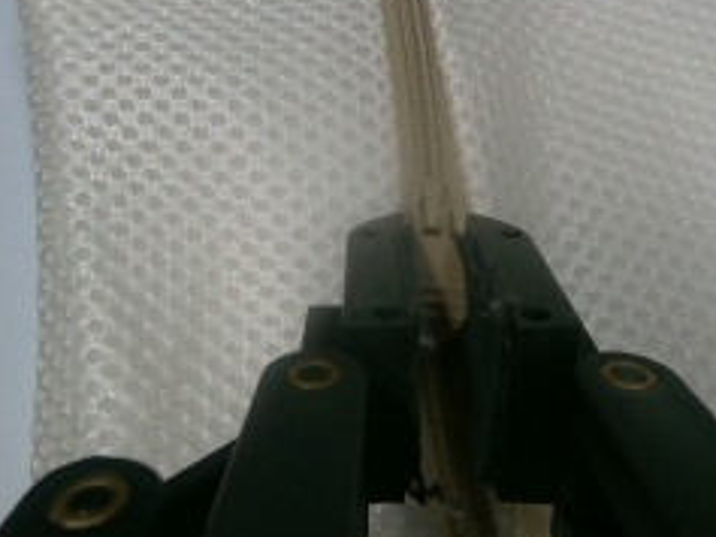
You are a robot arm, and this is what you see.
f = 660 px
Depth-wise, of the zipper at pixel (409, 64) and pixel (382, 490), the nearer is pixel (382, 490).
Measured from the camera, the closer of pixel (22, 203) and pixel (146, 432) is pixel (146, 432).
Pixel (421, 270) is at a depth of 10 centimeters.
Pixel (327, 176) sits 11 centimeters from the camera.
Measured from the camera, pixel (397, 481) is 8 centimeters away.
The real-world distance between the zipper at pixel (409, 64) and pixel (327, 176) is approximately 3 centimeters.
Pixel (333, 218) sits 11 centimeters from the camera.
